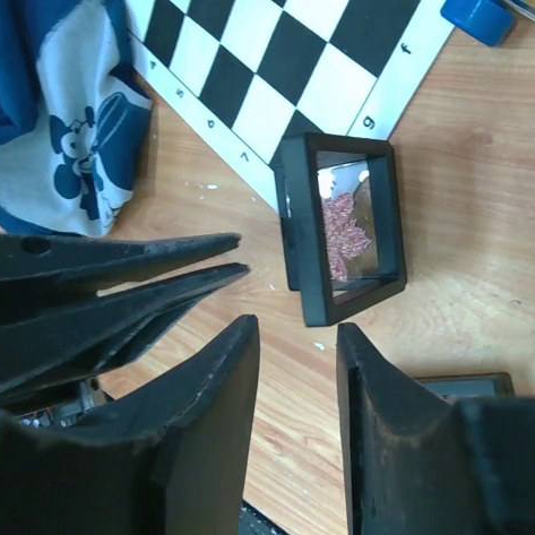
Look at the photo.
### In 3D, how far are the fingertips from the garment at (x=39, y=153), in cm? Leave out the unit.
30.6

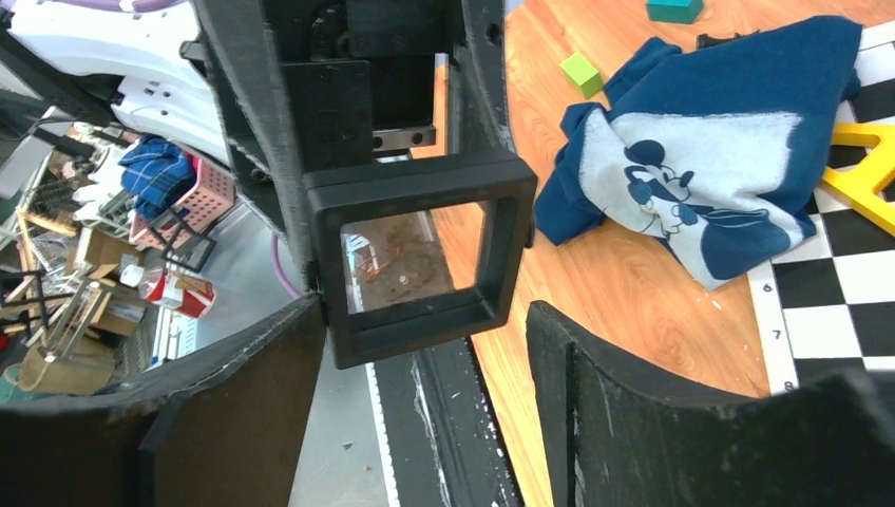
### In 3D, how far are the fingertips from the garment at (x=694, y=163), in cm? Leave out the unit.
30.7

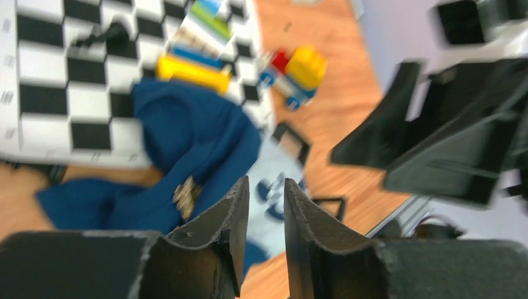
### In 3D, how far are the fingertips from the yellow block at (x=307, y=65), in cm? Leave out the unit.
30.4

